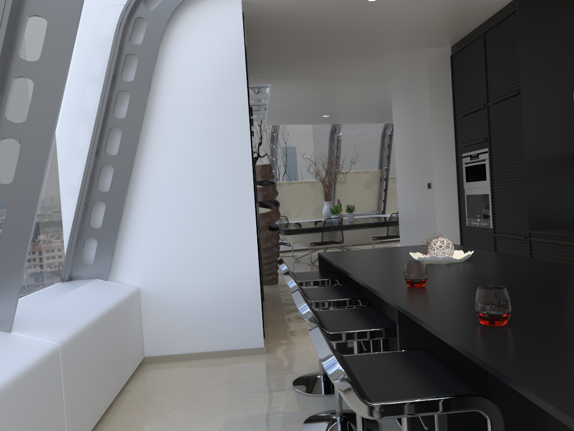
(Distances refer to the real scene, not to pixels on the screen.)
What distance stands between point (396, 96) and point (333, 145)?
17.7 feet

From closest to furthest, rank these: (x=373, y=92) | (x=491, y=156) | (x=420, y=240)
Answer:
(x=491, y=156), (x=420, y=240), (x=373, y=92)

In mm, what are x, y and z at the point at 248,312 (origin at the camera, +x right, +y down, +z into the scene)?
(-317, 803, 4105)

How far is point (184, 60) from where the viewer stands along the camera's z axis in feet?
13.2

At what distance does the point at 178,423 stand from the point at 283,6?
333 centimetres

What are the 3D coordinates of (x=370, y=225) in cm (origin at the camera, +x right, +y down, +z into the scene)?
(154, 19, 921)

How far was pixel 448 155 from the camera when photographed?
5.76 m

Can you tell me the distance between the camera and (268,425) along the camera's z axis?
2.80 m

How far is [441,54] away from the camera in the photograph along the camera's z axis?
18.8 feet

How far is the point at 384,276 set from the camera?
2.40 meters

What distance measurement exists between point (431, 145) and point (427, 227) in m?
1.02

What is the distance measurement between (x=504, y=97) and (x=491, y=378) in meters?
3.52

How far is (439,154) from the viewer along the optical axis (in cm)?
575

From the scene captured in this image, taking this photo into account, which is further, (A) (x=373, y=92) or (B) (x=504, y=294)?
(A) (x=373, y=92)

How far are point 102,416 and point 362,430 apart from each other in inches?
70.0

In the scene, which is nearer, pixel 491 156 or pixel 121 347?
pixel 121 347

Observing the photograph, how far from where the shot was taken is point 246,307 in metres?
4.11

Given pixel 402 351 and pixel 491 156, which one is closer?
pixel 402 351

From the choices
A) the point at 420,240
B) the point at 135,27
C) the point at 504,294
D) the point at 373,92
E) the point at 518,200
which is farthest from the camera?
the point at 373,92

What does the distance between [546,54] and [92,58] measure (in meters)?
3.75

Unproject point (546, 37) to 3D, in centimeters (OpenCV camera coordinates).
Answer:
(227, -155, 435)

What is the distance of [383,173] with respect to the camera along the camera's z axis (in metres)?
13.0

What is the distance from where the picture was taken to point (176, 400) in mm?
3232
